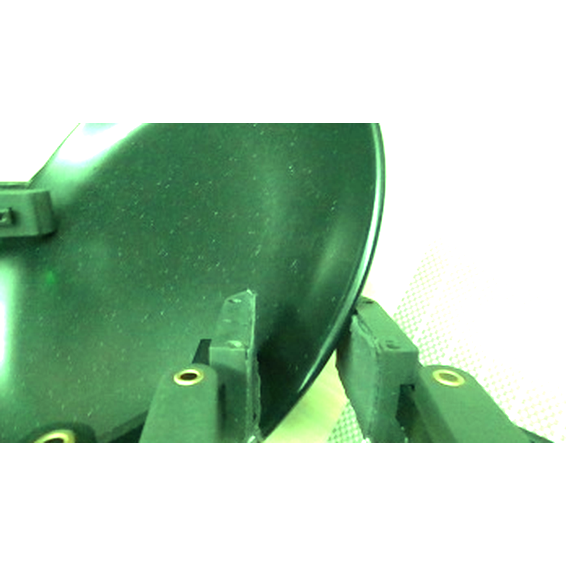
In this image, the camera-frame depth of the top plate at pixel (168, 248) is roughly 183 mm.
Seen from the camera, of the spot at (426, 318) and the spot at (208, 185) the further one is the spot at (208, 185).
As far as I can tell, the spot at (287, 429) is 145 mm from the camera.
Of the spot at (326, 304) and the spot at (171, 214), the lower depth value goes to the spot at (326, 304).
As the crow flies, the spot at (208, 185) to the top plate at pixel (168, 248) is 39 mm.
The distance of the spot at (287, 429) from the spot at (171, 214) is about 125 mm.
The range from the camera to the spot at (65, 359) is 172 mm.
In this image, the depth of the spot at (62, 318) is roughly 185 mm.
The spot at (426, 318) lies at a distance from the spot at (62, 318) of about 183 mm.
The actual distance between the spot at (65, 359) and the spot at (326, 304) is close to 147 mm.
